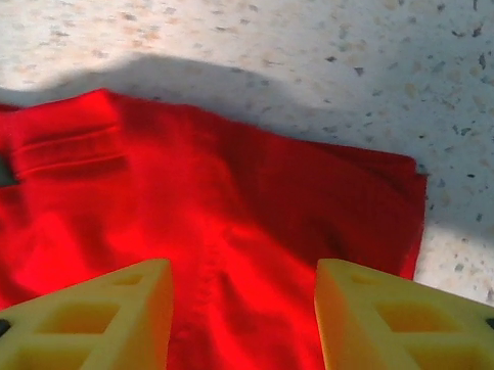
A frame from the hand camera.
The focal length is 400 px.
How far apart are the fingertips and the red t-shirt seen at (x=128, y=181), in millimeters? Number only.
54
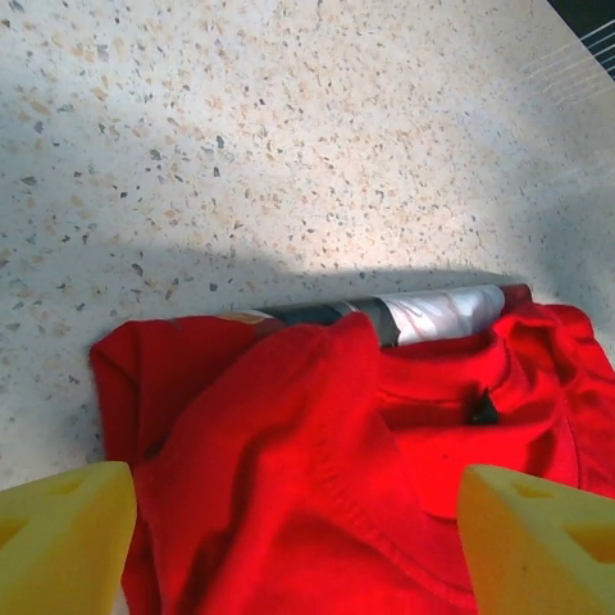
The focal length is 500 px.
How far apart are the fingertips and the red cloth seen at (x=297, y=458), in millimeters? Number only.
34
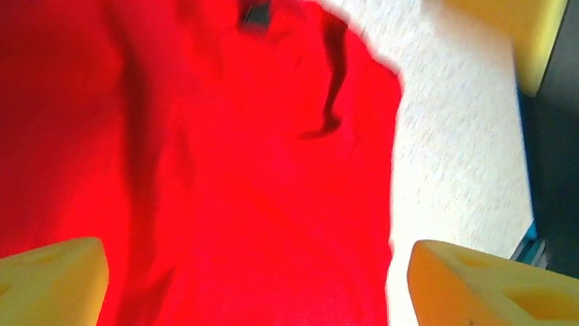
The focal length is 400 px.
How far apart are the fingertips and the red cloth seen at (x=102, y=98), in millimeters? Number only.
84
